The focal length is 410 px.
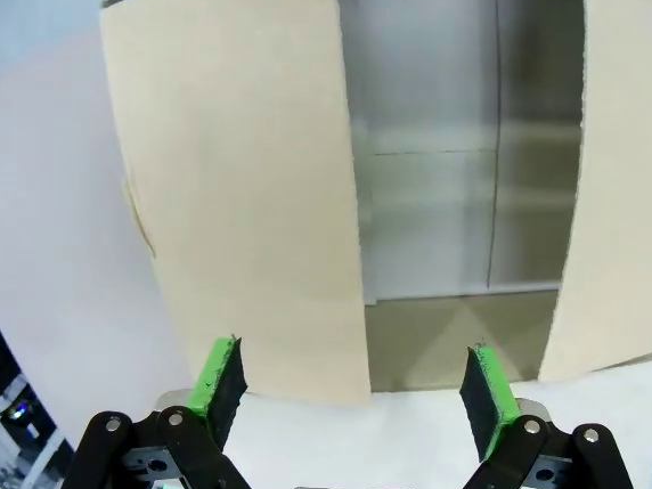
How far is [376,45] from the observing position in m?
0.260

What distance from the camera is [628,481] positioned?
0.065 metres

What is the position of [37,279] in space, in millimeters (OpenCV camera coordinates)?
(-321, 38, 380)

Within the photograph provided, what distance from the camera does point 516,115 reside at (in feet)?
0.885

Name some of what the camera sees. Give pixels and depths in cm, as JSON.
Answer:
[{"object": "box", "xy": [429, 201], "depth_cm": 30.5}]

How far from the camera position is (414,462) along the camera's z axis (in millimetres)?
248

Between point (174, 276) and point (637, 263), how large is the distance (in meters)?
0.269

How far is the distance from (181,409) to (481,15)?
288mm

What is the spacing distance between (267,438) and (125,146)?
206 mm

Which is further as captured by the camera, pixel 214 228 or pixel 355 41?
pixel 355 41

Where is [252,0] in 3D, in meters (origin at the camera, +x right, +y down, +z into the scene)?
(-0.031, -0.103, 0.152)

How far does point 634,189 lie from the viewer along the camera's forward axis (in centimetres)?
17.0

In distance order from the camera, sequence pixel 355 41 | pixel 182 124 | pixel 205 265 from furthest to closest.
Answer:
pixel 355 41, pixel 205 265, pixel 182 124

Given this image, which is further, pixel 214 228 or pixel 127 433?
pixel 214 228

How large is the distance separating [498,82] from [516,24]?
46 millimetres

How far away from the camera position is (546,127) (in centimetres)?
27.0

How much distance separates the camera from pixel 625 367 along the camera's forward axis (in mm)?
233

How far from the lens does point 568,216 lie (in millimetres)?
297
